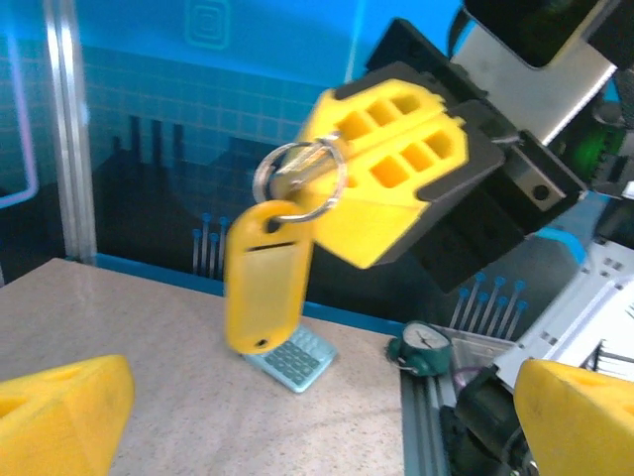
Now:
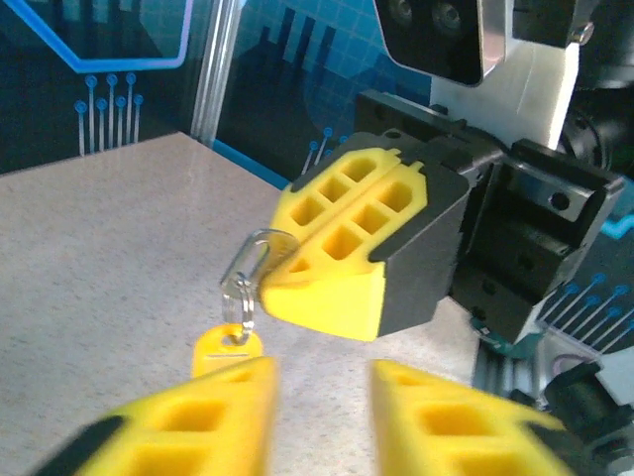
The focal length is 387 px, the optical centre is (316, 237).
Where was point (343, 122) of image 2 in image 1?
[217, 205]
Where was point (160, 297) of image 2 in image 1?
hidden
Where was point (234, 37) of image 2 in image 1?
[86, 153]
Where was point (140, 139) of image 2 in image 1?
[7, 281]
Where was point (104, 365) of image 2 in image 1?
out of view
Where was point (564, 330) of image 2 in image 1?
[472, 329]
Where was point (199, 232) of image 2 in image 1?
hidden
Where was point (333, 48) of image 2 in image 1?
[186, 141]
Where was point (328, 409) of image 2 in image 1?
out of view
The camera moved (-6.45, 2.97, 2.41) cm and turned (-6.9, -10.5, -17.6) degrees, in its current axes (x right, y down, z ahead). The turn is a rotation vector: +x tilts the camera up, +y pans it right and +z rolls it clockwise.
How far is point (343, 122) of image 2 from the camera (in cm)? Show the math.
Same point in image 1: (217, 205)
Lens distortion: small
Without the rotation = (217, 205) rotated by (6.9, 10.5, 17.6) degrees = (309, 142)
Parallax in x = 309 − 343 = -34 px
Pixels from centre = 309 − 316 = -7 px
Depth = (focal length × move right − pixels from centre × move ahead) ÷ parallax = (387 × (-6.45) − (-7) × 2.41) ÷ (-34) = (-2496.15 − (-16.87)) ÷ (-34) = -2479.28 ÷ (-34) = 72.9 cm
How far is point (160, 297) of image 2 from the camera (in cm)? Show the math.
Same point in image 1: hidden, so can't triangulate
Depth ≈ 46.9 cm
